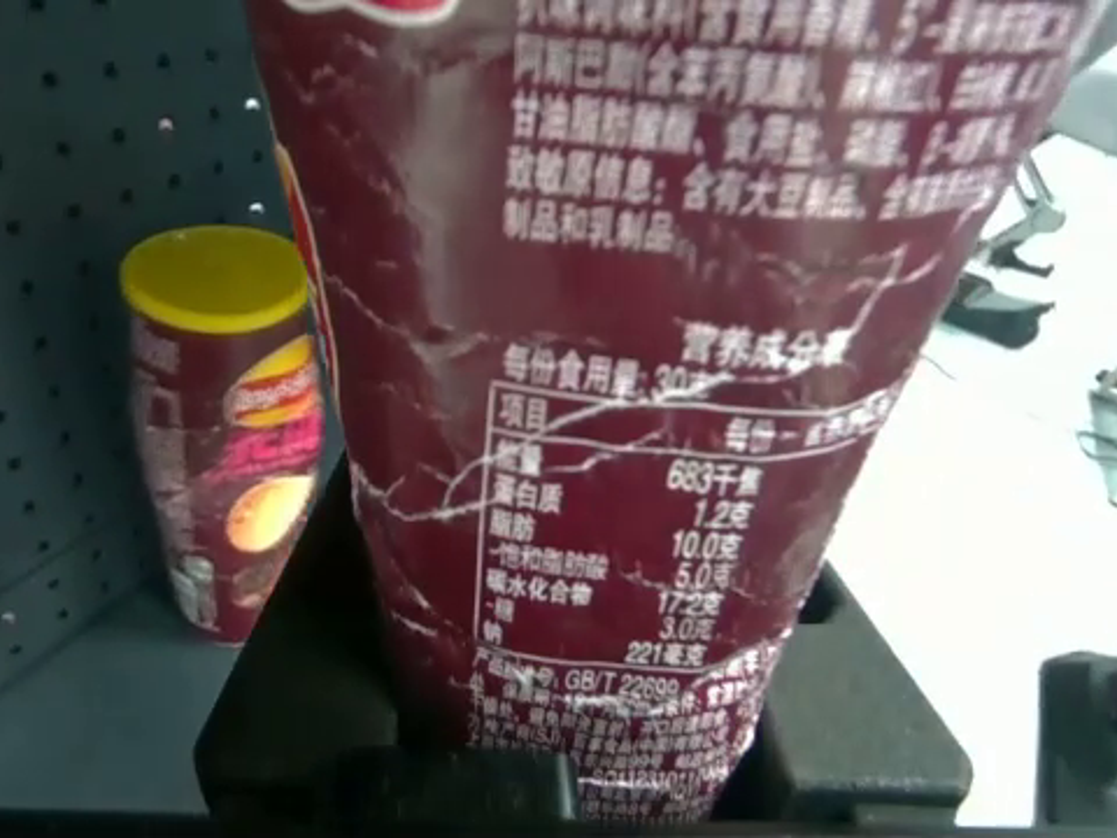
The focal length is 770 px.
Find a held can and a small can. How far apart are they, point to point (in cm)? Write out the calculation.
Held can: pixel (662, 350), depth ≈ 4.9 cm
Small can: pixel (231, 431), depth ≈ 32.3 cm
Gap across the image ≈ 11.6 cm
Depth gap = 32.3 - 4.9 = 27.4 cm
Distance = √(gap across the image² + depth gap²) = √(11.6² + 27.4²) = 29.8 cm
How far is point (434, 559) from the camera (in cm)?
6.3
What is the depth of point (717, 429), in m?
0.052
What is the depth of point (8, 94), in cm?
27.3
